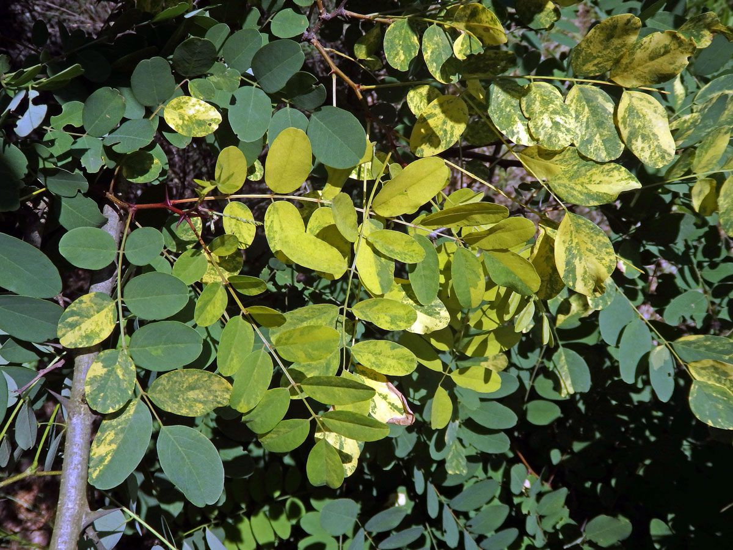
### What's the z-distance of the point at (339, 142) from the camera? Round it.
29 cm

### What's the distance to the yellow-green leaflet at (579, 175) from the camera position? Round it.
28 cm

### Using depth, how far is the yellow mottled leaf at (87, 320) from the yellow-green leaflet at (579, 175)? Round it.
23 cm

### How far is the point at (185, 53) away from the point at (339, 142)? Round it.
8 cm

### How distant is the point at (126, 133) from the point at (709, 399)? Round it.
31 cm

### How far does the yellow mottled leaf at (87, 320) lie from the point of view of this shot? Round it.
27 cm

